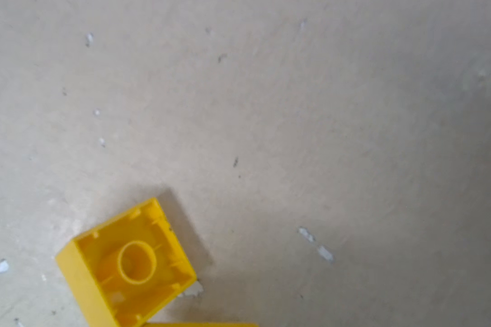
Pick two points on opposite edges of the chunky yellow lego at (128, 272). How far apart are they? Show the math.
Physical size: about 3.1 cm
Edge pixels: (102, 223), (151, 316)
Size in the image = sqrt((151 - 102)^2 + (316 - 223)^2) = 105 px
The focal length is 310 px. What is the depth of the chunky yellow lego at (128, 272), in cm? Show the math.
Distance = focal length * physical size / size in the image = 310 * 3.1 / 105 = 9.2 cm
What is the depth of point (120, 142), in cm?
11.6
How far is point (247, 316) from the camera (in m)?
0.12
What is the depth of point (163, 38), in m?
0.11
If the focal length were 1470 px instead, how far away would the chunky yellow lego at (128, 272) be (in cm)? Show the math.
Distance = focal length * physical size / size in the image = 1470 * 3.1 / 105 = 43.4 cm
